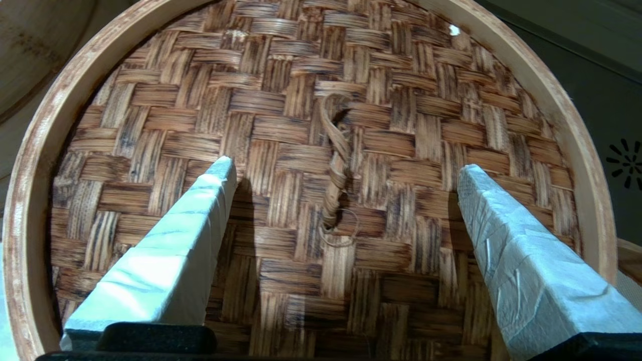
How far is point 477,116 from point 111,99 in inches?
7.09

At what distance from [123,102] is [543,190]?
0.209 meters

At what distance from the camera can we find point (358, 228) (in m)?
0.140

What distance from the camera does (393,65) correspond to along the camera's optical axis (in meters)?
0.168

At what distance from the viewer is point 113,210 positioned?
13.9 cm

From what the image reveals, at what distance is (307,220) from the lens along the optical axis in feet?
0.458

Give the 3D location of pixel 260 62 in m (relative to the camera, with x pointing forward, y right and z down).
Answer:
(0.163, -0.031, -0.061)

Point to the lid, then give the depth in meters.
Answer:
(281,281), 0.133 meters

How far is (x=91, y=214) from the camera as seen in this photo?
138mm

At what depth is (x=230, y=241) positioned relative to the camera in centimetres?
13.6

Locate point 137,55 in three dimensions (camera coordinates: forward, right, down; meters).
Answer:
(0.163, -0.094, -0.065)

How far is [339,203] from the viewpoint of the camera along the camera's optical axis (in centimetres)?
14.2

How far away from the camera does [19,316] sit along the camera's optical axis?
0.121 m

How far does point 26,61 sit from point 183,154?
0.090 meters

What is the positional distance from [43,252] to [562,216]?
0.237m
